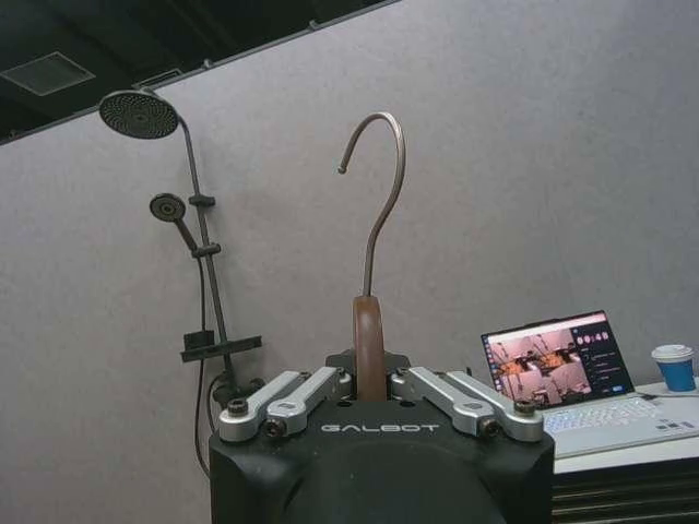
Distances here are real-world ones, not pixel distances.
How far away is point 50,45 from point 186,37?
1116mm

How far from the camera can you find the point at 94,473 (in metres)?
1.729

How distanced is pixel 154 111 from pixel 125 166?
54.9 centimetres

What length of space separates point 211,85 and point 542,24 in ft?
4.016

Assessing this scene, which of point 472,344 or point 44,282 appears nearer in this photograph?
point 472,344

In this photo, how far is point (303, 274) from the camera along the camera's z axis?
5.146 ft

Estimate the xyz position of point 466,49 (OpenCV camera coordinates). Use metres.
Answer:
(0.424, -0.745, 1.468)

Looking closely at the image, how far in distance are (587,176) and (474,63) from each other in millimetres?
535

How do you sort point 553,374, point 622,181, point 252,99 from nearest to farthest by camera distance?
point 553,374 → point 622,181 → point 252,99

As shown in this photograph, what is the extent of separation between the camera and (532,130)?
1409mm

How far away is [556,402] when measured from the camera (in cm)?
115.1

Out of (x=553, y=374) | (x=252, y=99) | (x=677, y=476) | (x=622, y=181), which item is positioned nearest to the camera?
(x=677, y=476)

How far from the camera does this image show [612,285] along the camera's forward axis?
1.336 m

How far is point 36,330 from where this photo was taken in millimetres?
1830

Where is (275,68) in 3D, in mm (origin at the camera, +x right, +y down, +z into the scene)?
(-262, -753, 1627)

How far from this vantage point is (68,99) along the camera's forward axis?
3887mm

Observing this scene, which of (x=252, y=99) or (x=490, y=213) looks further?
(x=252, y=99)

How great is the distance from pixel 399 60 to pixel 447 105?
243 millimetres

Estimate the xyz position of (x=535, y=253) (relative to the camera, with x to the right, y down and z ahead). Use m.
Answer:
(0.625, -0.036, 1.391)

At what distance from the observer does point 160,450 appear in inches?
65.63

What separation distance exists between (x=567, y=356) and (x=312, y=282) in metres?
0.848

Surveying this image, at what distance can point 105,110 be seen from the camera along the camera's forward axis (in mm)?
1250

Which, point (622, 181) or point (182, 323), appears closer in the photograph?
point (622, 181)
